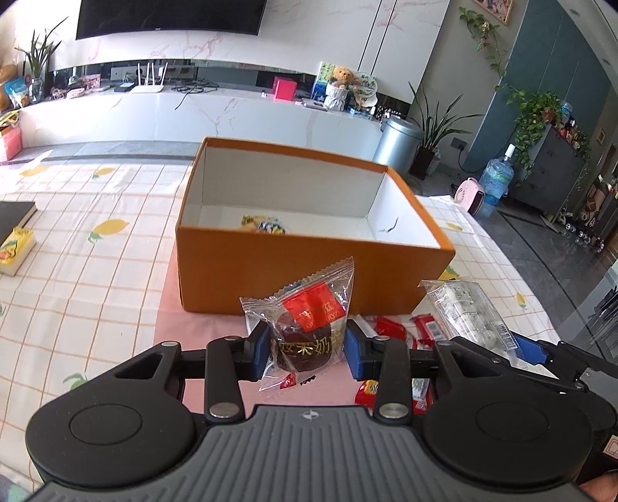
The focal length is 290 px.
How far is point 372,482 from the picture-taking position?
0.136 ft

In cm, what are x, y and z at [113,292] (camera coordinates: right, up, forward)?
(-22.2, -3.9, 26.9)

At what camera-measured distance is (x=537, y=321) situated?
43.0cm

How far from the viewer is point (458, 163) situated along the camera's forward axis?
2238mm

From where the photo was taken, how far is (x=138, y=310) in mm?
264

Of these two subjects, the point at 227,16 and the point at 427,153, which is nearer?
the point at 227,16

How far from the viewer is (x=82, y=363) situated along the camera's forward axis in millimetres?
199

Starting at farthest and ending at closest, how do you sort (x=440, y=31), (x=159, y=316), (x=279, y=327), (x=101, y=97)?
(x=440, y=31), (x=101, y=97), (x=159, y=316), (x=279, y=327)

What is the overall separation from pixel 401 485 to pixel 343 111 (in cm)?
191.5

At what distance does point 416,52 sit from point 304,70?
0.798 metres

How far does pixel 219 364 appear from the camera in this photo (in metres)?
0.082

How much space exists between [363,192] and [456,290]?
0.281 metres

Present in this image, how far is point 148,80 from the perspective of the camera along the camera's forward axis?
127.7 cm

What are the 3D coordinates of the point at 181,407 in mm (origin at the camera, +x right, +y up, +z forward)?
(-31, -36, 57)

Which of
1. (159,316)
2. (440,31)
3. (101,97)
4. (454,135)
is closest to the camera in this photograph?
(159,316)

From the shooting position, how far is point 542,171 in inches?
79.34

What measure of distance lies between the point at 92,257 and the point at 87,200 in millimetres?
143

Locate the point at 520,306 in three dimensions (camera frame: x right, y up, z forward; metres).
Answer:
(0.409, -0.094, 0.449)

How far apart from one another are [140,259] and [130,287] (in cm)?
4.6

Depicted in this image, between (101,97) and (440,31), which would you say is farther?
(440,31)

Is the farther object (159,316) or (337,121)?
(337,121)

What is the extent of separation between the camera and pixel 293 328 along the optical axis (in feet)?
0.428

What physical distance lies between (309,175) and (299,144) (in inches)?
53.19
